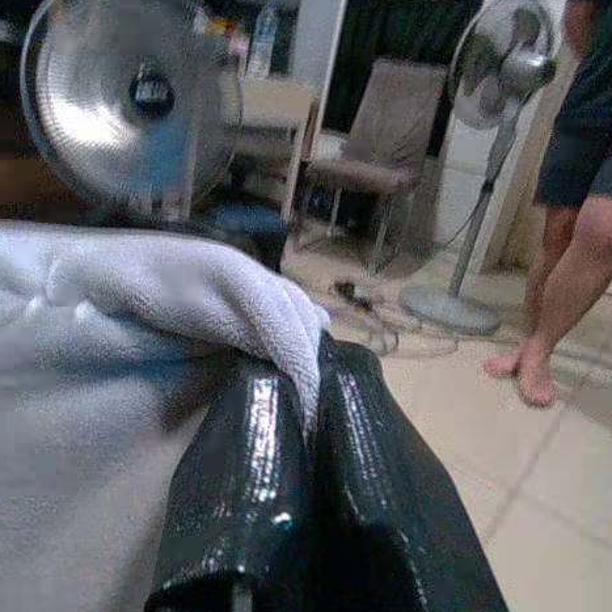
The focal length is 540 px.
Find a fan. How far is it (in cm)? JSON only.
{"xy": [133, 97], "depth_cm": 98.6}
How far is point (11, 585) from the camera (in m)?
0.094
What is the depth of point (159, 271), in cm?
9.9
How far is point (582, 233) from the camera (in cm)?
119.4
